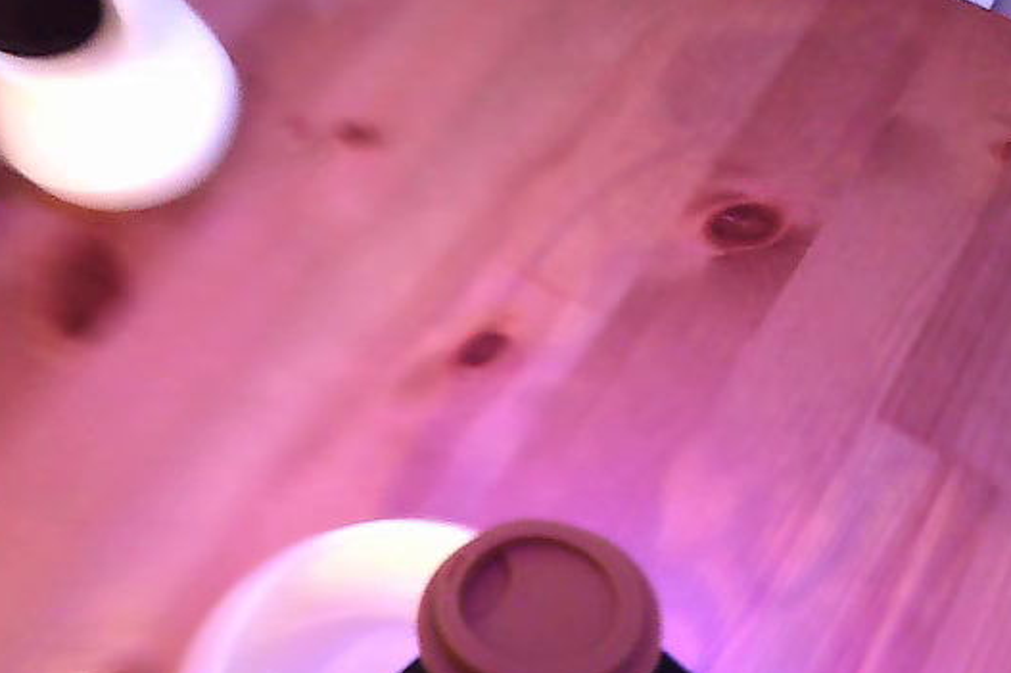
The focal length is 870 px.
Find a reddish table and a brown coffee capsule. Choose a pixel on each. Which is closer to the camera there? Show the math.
Reddish table: pixel (804, 378), depth ~ 29.1 cm
Brown coffee capsule: pixel (538, 627), depth ~ 9.5 cm
Depths: 9.5 < 29.1
Answer: brown coffee capsule
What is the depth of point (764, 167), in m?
0.325
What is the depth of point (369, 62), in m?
0.337
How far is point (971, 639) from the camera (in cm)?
25.9
